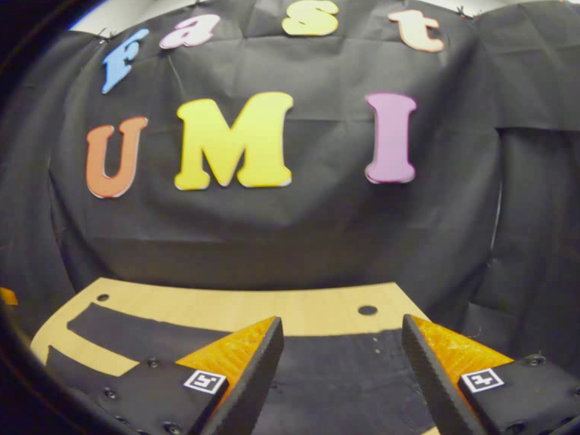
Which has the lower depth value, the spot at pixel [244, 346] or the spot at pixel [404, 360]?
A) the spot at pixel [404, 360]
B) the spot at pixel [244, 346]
B
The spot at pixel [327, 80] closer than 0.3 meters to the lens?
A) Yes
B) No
B
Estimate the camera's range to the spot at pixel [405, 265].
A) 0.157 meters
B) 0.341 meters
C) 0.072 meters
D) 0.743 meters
D
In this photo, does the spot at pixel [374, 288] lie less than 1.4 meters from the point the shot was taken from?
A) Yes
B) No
A
